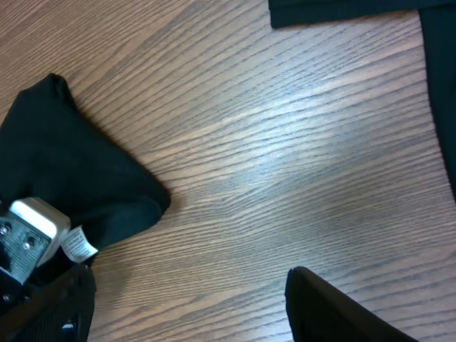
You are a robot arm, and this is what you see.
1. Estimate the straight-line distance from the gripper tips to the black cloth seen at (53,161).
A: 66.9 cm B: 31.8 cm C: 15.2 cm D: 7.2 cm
B: 31.8 cm
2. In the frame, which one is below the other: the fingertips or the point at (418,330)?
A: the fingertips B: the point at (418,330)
B: the point at (418,330)
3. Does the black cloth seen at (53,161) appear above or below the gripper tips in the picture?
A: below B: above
B: above
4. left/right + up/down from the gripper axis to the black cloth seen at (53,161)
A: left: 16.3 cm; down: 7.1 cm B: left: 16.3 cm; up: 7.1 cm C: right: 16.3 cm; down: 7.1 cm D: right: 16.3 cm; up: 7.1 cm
A: left: 16.3 cm; down: 7.1 cm
